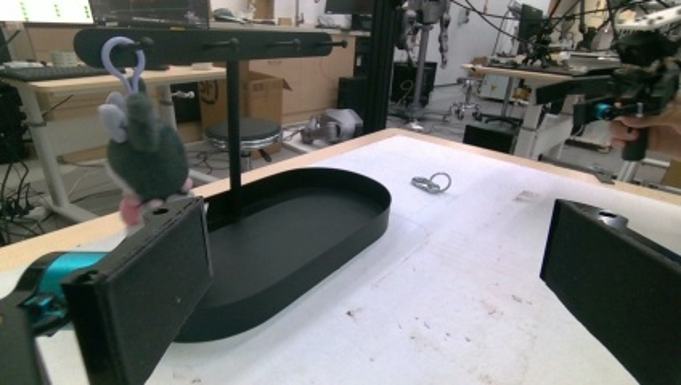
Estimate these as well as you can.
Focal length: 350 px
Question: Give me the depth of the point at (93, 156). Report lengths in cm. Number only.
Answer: 217.5

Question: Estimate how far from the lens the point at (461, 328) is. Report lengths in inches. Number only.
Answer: 10.4

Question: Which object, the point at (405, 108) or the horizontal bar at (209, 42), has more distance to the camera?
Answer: point at (405, 108)

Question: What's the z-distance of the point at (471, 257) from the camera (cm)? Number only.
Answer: 35.1

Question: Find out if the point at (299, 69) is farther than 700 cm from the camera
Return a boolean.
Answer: false

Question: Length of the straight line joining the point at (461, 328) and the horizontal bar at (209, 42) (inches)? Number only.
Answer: 11.9

